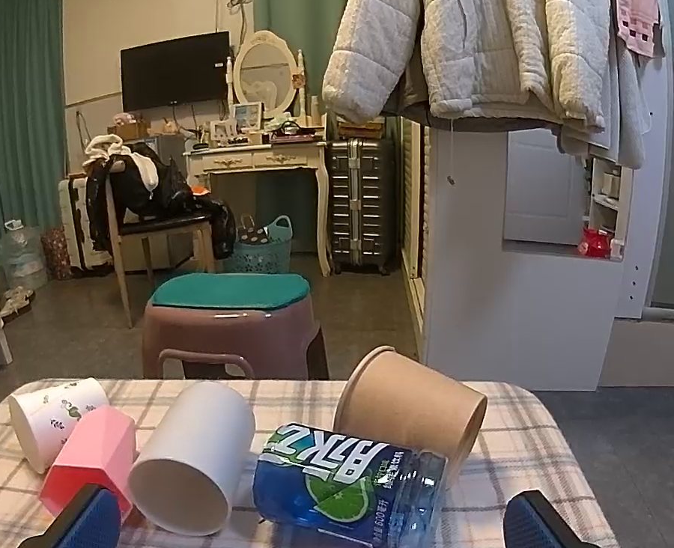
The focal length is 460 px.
Query: Tell me if the brown paper cup at (416, 406) is nearer to the camera than 50 cm. Yes or no?
Result: Yes.
Query: Can you tell if the cut blue-labelled plastic bottle at (350, 492) is closer to the camera than the white leaf-print cup at (57, 420)? Yes or no?
Result: Yes.
Query: Is the teal cushion at (231, 291) more remote from the camera than the pink faceted cup at (91, 465)? Yes or no?
Result: Yes.
Query: Depth check: which is nearer the camera, the plain white cup at (195, 469) or the surface at (58, 237)?
Result: The plain white cup at (195, 469), I think.
